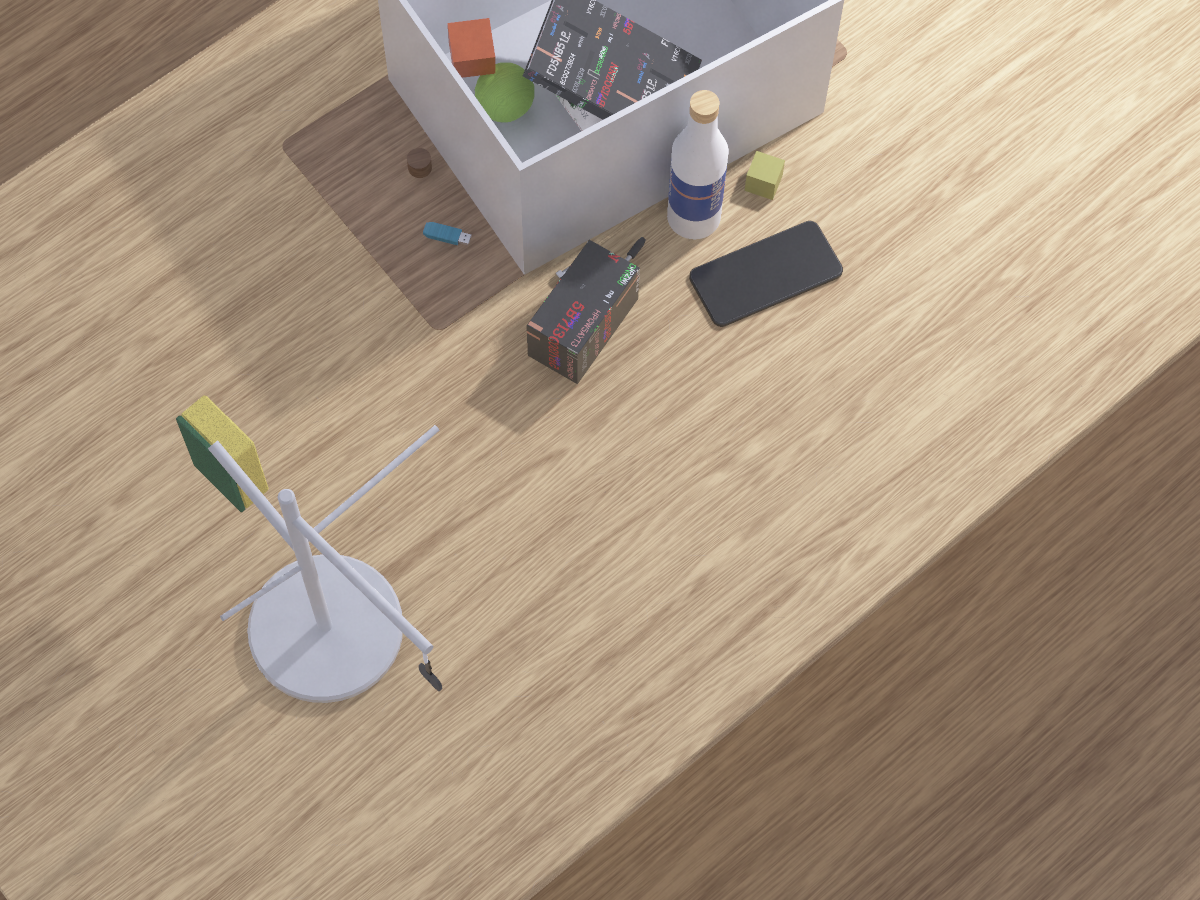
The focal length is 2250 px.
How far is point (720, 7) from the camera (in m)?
2.62
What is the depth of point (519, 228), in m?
2.40
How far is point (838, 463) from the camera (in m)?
2.39
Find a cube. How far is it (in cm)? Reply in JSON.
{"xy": [764, 175], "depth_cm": 249.9}
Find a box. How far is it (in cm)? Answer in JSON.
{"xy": [583, 311], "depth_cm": 238.4}
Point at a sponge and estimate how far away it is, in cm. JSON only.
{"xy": [219, 428], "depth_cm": 214.3}
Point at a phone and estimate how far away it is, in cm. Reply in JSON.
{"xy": [765, 273], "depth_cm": 247.8}
